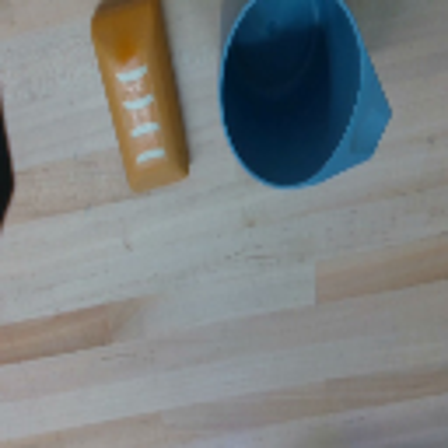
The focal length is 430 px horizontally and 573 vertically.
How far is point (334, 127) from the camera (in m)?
0.250
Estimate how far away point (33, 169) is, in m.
0.342
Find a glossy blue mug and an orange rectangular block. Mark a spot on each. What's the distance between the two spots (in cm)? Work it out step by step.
Glossy blue mug: at (295, 92), depth ≈ 31.6 cm
Orange rectangular block: at (141, 92), depth ≈ 29.8 cm
Difference across the image ≈ 10.9 cm
Depth difference = 31.6 - 29.8 = 1.8 cm
Total distance = sqrt(difference across the image^2 + depth difference^2) = sqrt(10.9^2 + 1.8^2) = 11.0 cm
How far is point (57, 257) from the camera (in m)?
0.371
